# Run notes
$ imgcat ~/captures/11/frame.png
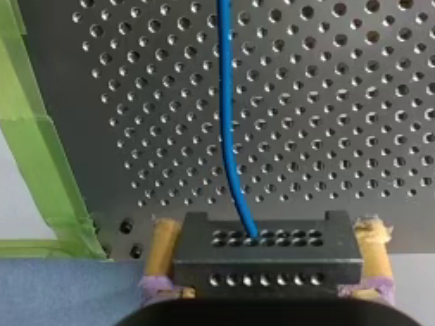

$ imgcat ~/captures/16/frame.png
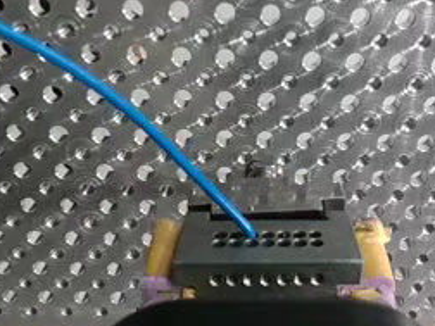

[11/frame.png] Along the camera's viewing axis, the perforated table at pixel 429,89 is 34.4 cm out.
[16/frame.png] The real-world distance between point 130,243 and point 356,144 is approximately 13.4 cm.
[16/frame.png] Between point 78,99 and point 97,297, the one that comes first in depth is point 78,99.
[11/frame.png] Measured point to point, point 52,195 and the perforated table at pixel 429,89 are 30.7 cm apart.
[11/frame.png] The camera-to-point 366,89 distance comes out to 34.7 cm.
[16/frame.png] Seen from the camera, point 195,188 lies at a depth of 27.8 cm.
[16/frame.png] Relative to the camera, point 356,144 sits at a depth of 26.5 cm.
